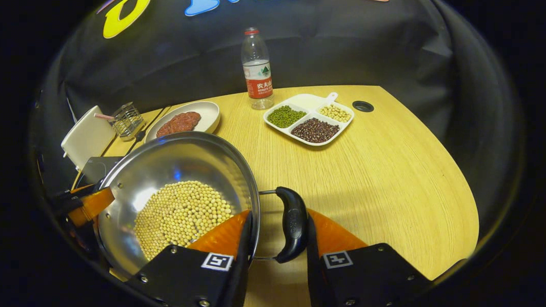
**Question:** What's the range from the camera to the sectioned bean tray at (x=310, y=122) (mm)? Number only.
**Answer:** 308

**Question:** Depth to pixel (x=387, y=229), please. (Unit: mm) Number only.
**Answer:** 148

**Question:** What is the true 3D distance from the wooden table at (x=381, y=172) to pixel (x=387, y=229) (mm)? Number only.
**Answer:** 103

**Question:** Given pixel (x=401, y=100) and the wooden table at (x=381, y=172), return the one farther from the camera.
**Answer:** pixel (x=401, y=100)

